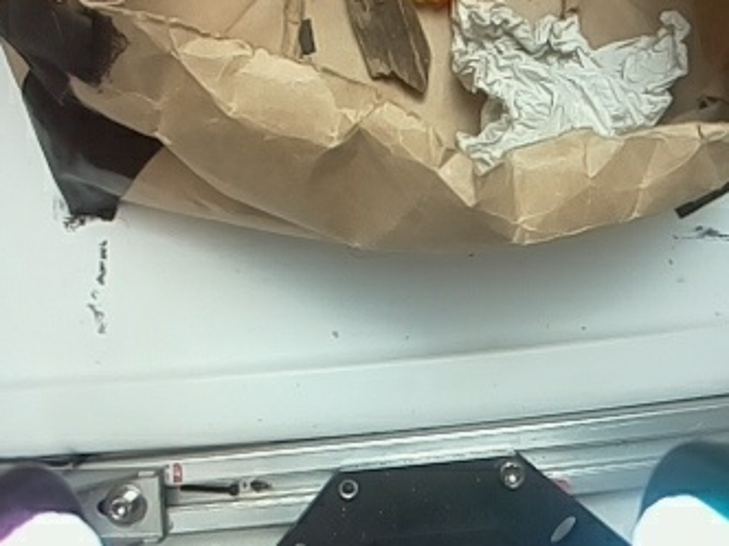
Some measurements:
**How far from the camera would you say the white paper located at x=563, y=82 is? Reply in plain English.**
In this image, the depth of the white paper located at x=563, y=82 is roughly 25.4 cm.

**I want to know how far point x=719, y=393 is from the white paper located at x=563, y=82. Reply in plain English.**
A straight line from point x=719, y=393 to the white paper located at x=563, y=82 would be 13.7 cm long.

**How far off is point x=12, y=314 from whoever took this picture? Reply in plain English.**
The depth of point x=12, y=314 is 28.3 cm.

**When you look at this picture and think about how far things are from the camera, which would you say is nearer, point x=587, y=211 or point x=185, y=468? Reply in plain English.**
Comparing point x=587, y=211 with point x=185, y=468, the nearer to the camera is point x=587, y=211.

